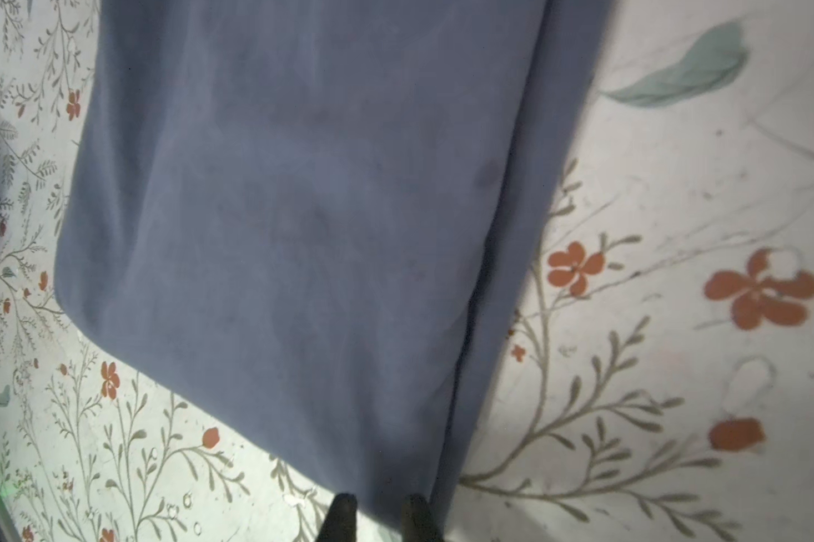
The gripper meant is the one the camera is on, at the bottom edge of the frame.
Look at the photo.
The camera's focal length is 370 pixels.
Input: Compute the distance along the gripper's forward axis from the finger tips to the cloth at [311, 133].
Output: Roughly 5.7 centimeters.
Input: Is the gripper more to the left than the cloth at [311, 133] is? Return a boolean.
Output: False
